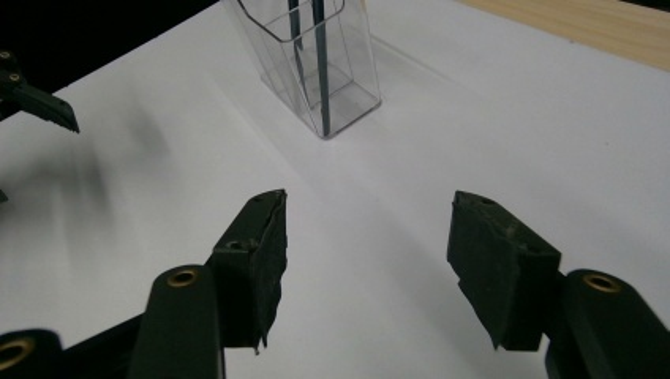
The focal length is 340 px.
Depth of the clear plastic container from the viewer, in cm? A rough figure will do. 22
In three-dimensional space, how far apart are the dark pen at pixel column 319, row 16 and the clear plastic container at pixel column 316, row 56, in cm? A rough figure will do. 4
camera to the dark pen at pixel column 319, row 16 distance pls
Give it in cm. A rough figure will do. 24
